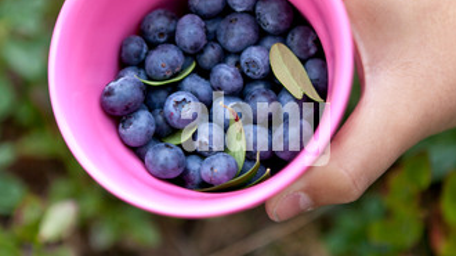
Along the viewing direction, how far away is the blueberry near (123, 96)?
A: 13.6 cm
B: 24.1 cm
B
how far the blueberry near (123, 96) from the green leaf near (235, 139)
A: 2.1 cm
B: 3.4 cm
B
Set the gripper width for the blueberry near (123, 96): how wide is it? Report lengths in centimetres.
1.3 cm
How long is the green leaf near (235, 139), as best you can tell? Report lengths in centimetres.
1.9 cm
